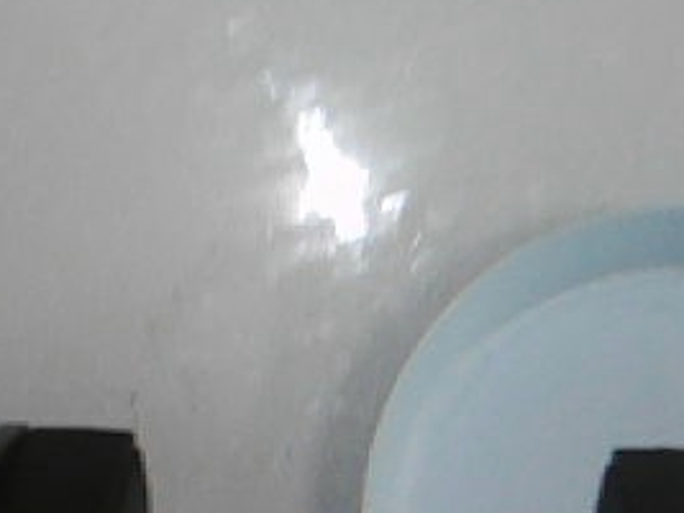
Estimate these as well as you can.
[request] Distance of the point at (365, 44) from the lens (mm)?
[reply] 388 millimeters from the camera.
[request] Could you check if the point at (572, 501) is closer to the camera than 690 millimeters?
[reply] Yes.
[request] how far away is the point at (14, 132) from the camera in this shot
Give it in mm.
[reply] About 378 millimeters from the camera.
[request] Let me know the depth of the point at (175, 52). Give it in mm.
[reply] Roughly 389 millimeters from the viewpoint.
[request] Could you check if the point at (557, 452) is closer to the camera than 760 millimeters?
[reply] Yes.
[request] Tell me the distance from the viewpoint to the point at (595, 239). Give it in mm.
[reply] The camera is 352 millimeters from the point at (595, 239).
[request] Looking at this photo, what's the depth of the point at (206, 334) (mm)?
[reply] Looks like 347 millimeters.
